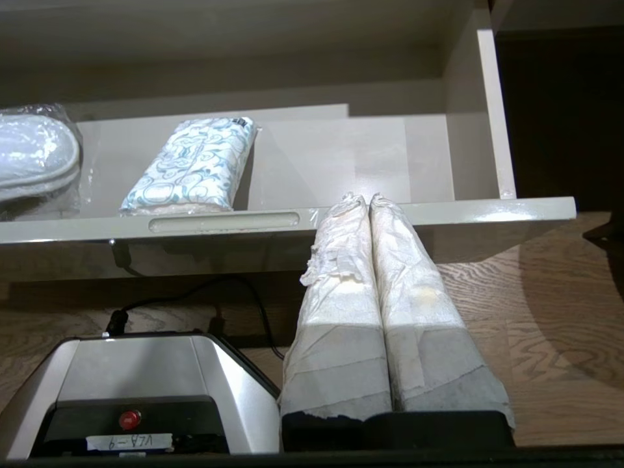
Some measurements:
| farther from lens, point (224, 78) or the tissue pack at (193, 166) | point (224, 78) |
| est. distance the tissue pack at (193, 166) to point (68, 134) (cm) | 22.5 |
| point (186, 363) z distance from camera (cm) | 64.6 |
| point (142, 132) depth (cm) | 58.2 |
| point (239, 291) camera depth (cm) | 91.6 |
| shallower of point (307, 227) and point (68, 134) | point (307, 227) |
